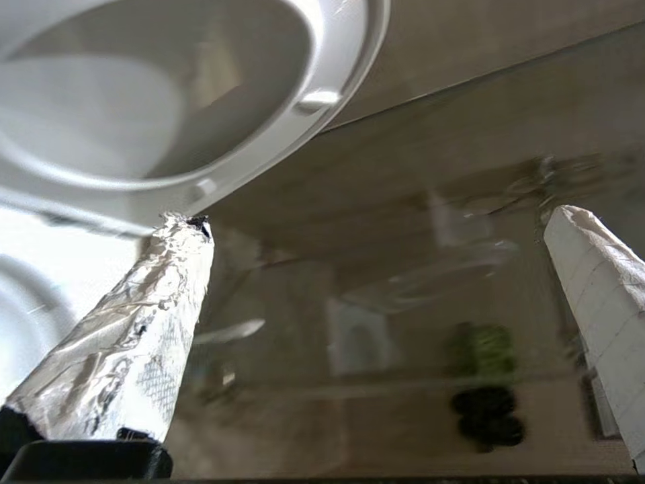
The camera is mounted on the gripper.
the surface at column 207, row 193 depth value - 60 cm
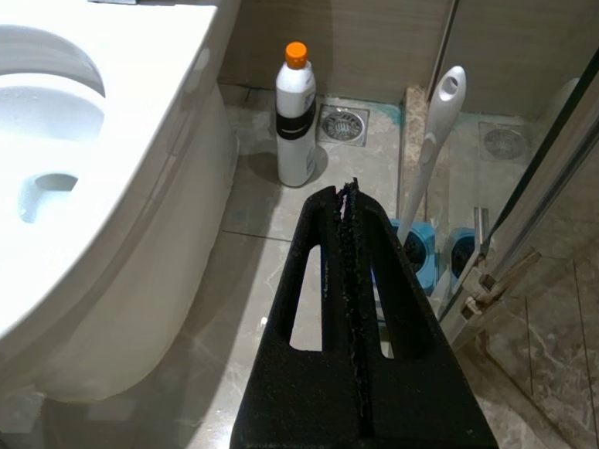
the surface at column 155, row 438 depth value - 70 cm
